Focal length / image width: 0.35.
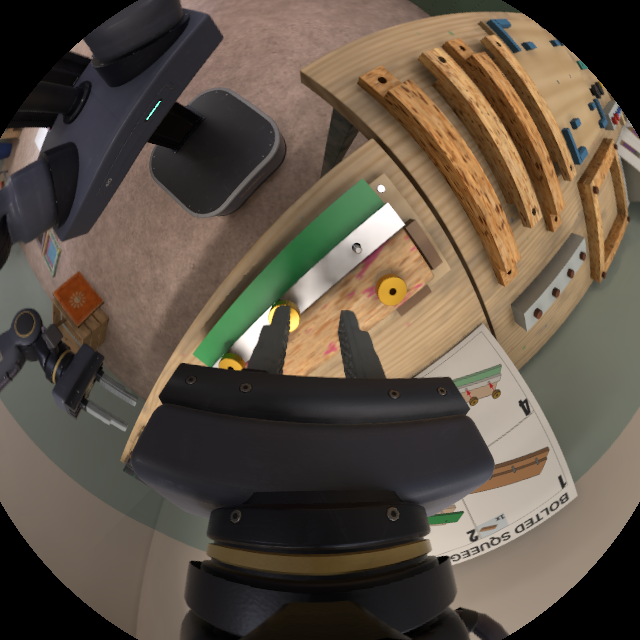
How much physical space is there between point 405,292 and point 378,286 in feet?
0.080

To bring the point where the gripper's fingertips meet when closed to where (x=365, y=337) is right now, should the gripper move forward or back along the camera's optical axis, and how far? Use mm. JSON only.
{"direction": "back", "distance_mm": 36}

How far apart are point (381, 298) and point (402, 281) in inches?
0.88

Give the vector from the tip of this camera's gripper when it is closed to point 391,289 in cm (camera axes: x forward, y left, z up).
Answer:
(1.9, -6.5, 2.6)

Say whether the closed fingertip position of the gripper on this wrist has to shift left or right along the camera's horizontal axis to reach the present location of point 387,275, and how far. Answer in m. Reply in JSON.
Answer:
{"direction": "right", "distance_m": 0.058}

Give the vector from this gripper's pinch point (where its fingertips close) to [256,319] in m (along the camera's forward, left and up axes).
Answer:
(0.032, 0.054, 0.000)

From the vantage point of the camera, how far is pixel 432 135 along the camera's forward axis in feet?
0.406

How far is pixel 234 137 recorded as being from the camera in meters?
0.561

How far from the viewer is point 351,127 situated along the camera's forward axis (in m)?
0.213

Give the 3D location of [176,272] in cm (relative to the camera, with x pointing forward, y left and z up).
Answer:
(104.2, 80.2, 26.5)

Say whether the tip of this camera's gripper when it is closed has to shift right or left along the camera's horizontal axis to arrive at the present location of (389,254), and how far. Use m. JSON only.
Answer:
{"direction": "right", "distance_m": 0.062}

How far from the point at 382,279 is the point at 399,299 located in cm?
2.3

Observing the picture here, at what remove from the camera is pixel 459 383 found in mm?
239

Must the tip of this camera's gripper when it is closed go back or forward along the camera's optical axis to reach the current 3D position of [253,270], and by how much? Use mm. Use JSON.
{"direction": "forward", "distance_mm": 47}

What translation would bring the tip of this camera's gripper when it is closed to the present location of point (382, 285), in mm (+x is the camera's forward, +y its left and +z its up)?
(6, -54, 27)

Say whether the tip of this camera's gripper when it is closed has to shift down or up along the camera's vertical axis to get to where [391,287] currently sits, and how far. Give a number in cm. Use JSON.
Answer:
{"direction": "up", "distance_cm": 2.6}

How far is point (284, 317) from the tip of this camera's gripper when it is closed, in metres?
0.029

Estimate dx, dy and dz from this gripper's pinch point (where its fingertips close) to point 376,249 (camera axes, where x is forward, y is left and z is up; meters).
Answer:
(0.008, -0.050, 0.058)

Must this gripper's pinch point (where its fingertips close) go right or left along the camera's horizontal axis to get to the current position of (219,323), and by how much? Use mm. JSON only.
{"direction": "left", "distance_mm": 93}

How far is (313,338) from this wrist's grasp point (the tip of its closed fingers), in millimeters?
49
